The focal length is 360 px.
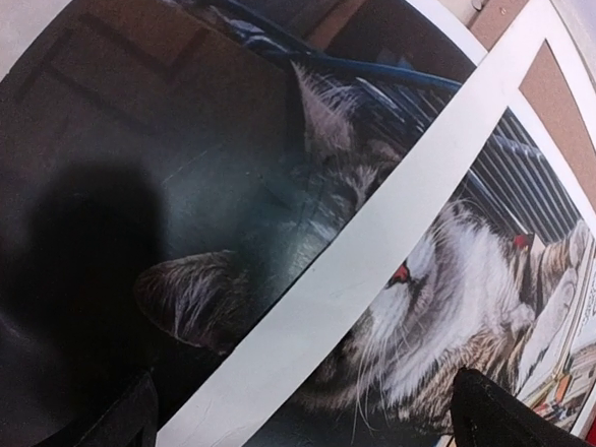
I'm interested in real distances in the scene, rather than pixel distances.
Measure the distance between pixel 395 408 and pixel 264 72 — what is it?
13.6 centimetres

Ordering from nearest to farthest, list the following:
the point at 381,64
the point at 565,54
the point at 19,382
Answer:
the point at 19,382 → the point at 381,64 → the point at 565,54

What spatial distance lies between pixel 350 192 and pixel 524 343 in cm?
14.2

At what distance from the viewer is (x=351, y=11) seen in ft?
0.402

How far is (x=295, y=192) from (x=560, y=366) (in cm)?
22.7

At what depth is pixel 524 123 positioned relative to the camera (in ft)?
0.537

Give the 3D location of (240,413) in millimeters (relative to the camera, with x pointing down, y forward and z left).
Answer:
(63, 106, 19)

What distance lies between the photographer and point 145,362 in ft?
0.314

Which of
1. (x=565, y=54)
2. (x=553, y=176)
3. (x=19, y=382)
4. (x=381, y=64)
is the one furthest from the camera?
(x=565, y=54)

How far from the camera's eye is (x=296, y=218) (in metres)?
0.113

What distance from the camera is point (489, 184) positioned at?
0.150 m

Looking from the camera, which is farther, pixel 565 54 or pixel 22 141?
pixel 565 54

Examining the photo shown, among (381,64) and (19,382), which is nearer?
(19,382)

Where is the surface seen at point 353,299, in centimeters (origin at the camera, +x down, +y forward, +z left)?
(2.6, 12.2, -1.9)

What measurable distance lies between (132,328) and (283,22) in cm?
11.1

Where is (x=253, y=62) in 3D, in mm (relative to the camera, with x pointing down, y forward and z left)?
(-52, 108, 14)

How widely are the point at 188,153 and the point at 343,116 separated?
54mm

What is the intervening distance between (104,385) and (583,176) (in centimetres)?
29.2

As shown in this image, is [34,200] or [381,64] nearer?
[34,200]

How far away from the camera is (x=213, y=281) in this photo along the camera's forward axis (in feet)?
0.340

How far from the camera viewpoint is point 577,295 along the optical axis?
193mm

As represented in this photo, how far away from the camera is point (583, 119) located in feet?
0.659

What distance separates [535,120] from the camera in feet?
0.556
